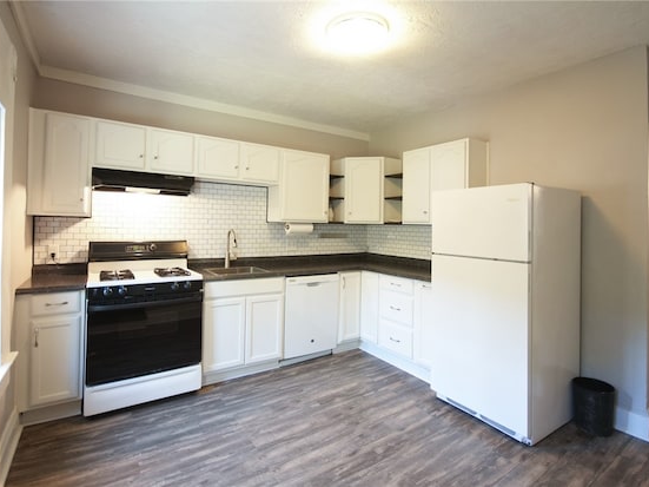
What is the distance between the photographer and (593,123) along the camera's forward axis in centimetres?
266

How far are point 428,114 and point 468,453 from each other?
317 centimetres

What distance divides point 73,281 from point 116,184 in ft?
2.66

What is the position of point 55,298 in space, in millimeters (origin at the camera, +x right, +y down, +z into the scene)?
(-1820, 375, 2444)

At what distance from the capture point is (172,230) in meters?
3.43

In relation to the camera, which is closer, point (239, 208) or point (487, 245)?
point (487, 245)

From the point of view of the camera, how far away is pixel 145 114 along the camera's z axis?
3.28m

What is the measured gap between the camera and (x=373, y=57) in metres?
2.62

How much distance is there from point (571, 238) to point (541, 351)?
2.79ft

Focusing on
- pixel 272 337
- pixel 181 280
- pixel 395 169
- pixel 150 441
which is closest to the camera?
pixel 150 441

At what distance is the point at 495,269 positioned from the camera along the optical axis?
8.09 ft

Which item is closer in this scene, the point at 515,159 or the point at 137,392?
the point at 137,392

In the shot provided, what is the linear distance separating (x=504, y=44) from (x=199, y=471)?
3243mm

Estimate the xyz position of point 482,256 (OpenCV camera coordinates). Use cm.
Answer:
(110, 9, 254)

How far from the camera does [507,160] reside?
10.5 ft

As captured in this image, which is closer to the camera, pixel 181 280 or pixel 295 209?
pixel 181 280

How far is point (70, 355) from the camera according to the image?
251 cm

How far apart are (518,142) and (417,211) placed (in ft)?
3.55

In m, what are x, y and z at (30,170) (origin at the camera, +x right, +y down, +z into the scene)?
(-2.13, -0.53, 2.60)

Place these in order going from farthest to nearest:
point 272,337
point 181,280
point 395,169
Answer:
point 395,169, point 272,337, point 181,280

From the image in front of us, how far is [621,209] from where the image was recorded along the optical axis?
2.53 metres

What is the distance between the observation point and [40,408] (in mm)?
2463

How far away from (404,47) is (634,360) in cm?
264
